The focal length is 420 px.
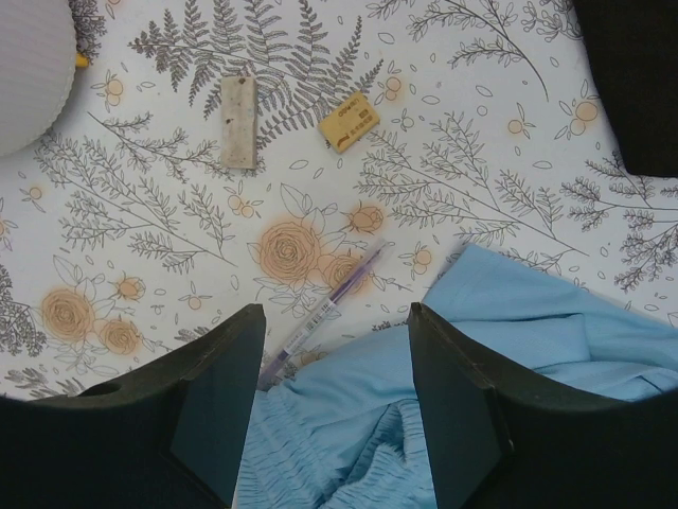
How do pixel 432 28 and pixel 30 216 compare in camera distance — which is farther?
pixel 30 216

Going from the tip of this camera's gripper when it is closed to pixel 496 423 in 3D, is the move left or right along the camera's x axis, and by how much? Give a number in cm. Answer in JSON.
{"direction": "right", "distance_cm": 2.6}

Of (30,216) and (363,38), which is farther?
(30,216)

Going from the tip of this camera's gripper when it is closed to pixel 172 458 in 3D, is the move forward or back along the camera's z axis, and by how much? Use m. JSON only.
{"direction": "back", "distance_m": 0.080}

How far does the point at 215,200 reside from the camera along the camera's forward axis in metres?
0.275

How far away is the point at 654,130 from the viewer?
0.234 meters

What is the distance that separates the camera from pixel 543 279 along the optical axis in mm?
262

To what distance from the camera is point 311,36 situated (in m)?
0.251

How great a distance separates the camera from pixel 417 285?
27.6 cm

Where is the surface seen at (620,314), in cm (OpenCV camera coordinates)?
(17.9, 3.5, 26.2)

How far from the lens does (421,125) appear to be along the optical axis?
0.840ft

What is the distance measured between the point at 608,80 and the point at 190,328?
1.006 ft

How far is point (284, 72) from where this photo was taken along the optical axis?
256 mm

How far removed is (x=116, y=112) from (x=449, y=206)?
0.224m

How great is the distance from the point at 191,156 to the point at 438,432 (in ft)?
0.765

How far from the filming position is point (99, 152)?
274mm

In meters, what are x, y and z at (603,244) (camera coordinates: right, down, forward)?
(0.168, -0.009, 0.262)

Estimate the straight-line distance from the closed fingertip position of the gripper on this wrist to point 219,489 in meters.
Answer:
0.069

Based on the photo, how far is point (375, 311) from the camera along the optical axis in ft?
0.925

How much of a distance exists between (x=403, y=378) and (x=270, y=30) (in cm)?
22.9

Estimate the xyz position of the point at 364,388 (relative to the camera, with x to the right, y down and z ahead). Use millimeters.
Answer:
(16, 81, 262)

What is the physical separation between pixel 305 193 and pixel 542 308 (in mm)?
168

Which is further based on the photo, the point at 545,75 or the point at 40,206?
the point at 40,206

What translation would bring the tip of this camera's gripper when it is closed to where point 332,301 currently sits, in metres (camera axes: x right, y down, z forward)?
(-0.003, 0.009, 0.125)

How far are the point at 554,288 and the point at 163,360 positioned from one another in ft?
0.800
